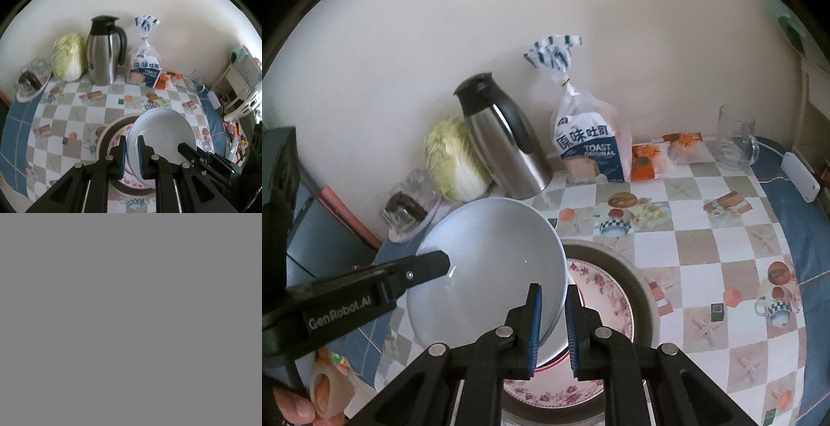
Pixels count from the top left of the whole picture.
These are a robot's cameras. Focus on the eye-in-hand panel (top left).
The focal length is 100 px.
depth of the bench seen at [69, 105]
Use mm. 329 mm.
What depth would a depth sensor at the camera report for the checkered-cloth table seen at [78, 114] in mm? 319 mm.
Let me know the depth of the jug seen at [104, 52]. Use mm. 285 mm.
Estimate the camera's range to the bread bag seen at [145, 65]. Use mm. 333 mm.
